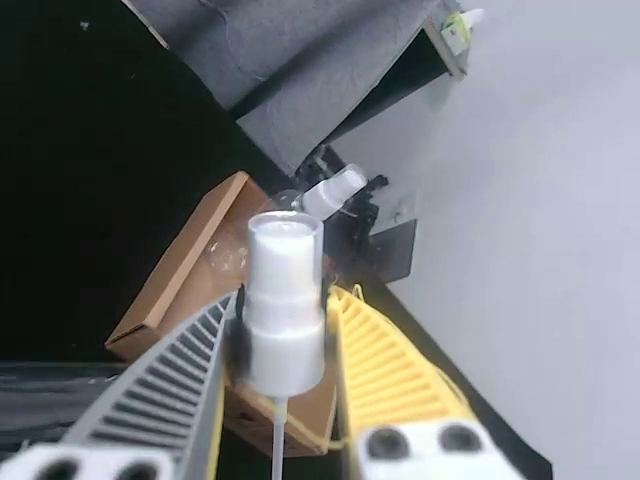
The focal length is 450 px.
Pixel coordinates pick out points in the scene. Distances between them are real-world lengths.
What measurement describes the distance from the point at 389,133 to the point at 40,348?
1582 millimetres

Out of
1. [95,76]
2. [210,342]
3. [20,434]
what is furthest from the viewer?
[95,76]

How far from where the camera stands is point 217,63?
1.877 feet

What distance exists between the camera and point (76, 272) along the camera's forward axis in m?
0.293

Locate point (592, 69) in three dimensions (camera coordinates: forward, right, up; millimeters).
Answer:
(1283, 801, 463)

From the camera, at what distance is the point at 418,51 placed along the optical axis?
150.5cm

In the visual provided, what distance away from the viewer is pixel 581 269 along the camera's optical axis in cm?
91.9

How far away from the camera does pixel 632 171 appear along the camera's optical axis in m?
0.982

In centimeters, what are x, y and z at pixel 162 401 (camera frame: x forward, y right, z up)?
(8.4, -2.7, -3.1)

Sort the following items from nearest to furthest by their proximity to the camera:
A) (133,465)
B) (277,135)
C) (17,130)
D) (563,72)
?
(133,465) → (17,130) → (277,135) → (563,72)

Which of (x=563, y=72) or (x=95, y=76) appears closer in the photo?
(x=95, y=76)

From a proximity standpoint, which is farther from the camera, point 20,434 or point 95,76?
point 95,76

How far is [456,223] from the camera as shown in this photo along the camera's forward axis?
50.79 inches

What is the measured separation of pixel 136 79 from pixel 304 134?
0.809ft

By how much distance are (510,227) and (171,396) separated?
3.841 feet

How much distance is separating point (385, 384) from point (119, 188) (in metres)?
0.300

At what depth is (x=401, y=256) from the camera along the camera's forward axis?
1.381 meters

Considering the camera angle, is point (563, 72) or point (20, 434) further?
point (563, 72)

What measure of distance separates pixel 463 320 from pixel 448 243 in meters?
0.278

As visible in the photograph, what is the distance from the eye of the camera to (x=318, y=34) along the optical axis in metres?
0.532

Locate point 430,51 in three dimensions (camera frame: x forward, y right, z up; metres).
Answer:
(1.503, 0.402, 0.600)

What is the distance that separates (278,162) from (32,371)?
42.2 cm

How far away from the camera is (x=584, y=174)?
42.12 inches
